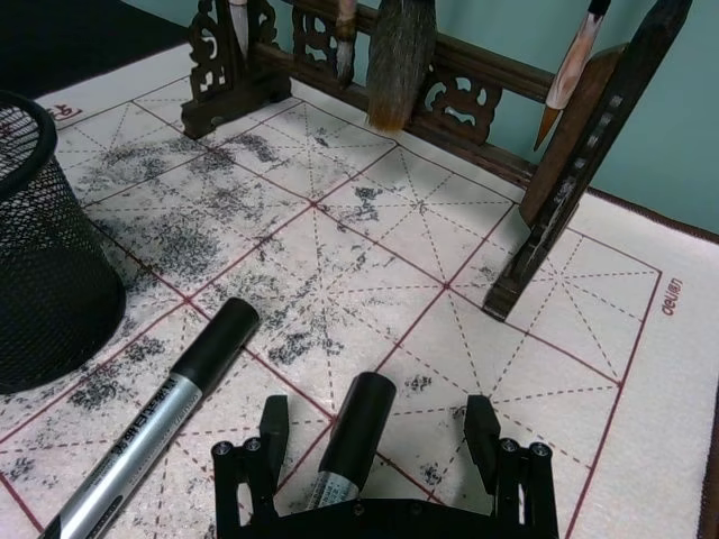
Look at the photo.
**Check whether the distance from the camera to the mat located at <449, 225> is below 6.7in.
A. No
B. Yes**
A

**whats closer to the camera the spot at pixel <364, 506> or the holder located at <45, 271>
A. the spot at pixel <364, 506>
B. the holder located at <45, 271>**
A

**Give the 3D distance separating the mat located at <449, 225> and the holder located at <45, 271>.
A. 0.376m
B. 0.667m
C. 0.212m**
C

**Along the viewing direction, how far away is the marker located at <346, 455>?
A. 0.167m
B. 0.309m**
A

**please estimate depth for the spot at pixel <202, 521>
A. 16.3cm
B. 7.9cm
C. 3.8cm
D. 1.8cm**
A

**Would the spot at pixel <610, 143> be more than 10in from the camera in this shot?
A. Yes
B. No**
B

